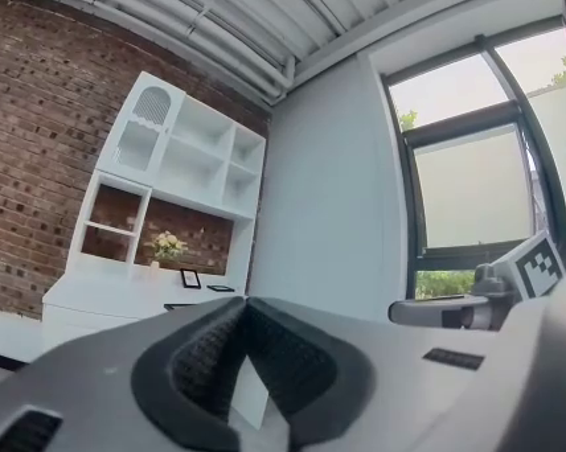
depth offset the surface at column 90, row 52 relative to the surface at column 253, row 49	-0.84 metres
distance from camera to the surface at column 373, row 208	1.13 metres
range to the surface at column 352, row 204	1.22 metres
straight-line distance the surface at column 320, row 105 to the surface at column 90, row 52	1.86 metres
